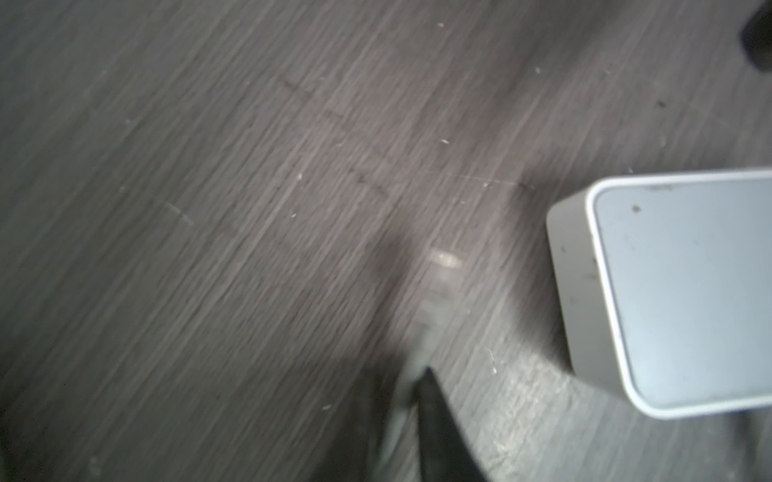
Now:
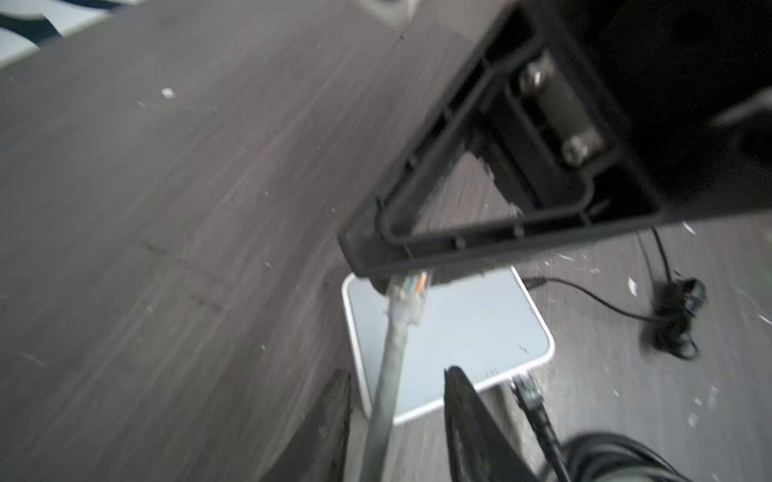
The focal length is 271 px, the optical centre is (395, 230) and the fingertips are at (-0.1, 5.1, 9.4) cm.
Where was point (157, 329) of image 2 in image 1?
[311, 204]
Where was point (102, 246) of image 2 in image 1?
[231, 73]
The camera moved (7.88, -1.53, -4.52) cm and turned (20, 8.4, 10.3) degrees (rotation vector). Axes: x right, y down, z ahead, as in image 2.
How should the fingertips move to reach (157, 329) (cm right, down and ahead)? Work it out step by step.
In image 1: (311, 204)
Lens distortion: small
Corrected for the turn = (311, 204) rotated by (-20, -8.4, -10.3) degrees = (266, 322)
Disparity in x = 266 - 157 = 109 px
Pixels from centre = 266 - 395 = -129 px
Depth = (focal length * move right - pixels from centre * move ahead) / disparity = (271 * 7.88 - (-129) * (-4.52)) / 109 = (2135.48 - 583.08) / 109 = 1552.4 / 109 = 14.2 cm
Right of the camera ~ -12.5 cm
Down from the camera ~ 5.0 cm
Offset = (right, down, depth) - fingertips = (-12.5, 5.0, 14.2) - (-0.1, 5.1, 9.4) = (-12.4, -0.1, 4.8) cm
Between the fingers? no
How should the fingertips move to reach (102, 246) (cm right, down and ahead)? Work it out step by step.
In image 1: (231, 73)
Lens distortion: small
Corrected for the turn = (231, 73) rotated by (-20, -8.4, -10.3) degrees = (177, 205)
Disparity in x = 177 - 102 = 75 px
Pixels from centre = 177 - 395 = -218 px
Depth = (focal length * move right - pixels from centre * move ahead) / disparity = (271 * 7.88 - (-218) * (-4.52)) / 75 = (2135.48 - 985.36) / 75 = 1150.12 / 75 = 15.3 cm
Right of the camera = (x - centre x) * depth / focal length = (102 - 395) * 15.3 / 271 = -16.5 cm
Down from the camera = (y - centre y) * depth / focal length = (246 - 230) * 15.3 / 271 = 0.9 cm
Offset = (right, down, depth) - fingertips = (-16.5, 0.9, 15.3) - (-0.1, 5.1, 9.4) = (-16.4, -4.2, 5.9) cm
Between the fingers? no
